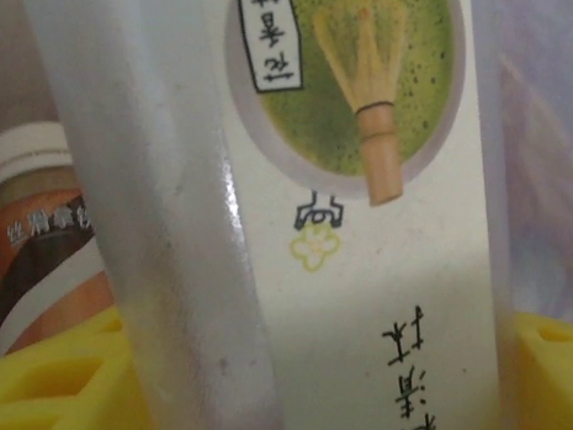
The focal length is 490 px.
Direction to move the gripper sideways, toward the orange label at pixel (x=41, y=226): left.
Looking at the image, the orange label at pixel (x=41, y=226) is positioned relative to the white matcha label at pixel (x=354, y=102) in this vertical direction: down.
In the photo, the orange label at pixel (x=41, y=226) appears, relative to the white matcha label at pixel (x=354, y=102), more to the left.
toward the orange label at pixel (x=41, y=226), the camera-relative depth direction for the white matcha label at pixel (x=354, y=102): farther
